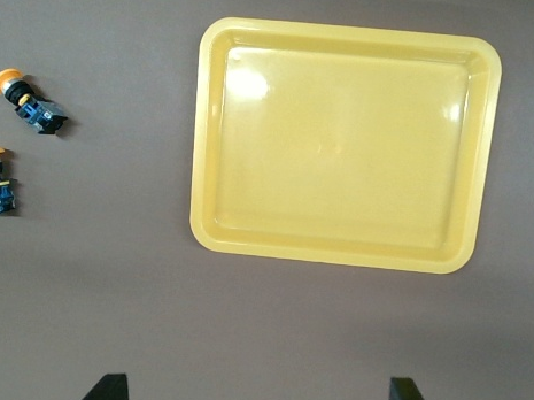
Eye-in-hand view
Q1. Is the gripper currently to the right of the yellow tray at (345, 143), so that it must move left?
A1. no

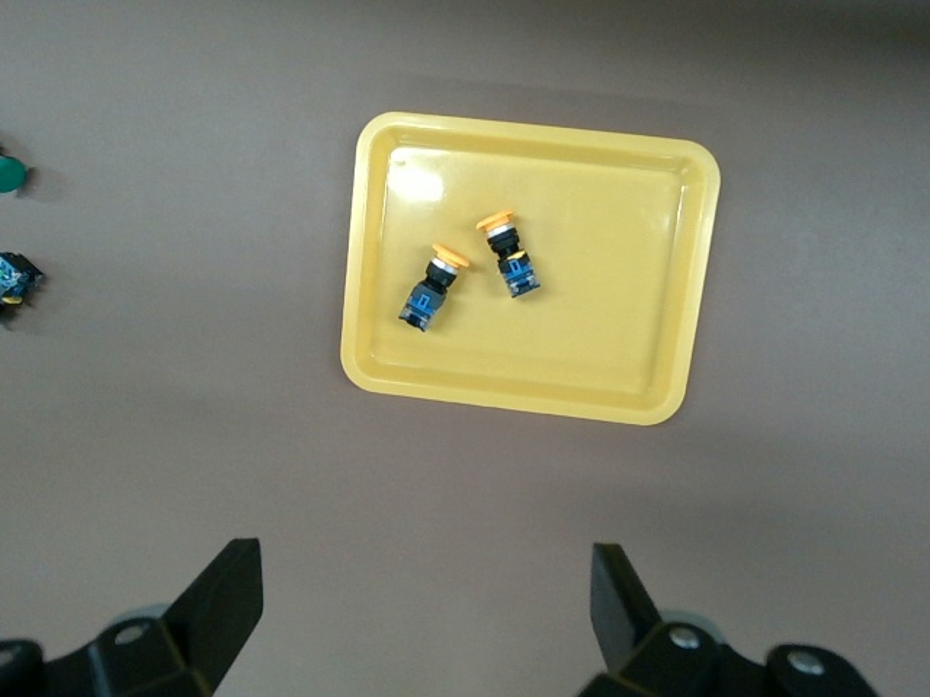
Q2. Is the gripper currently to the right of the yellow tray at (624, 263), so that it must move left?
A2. no

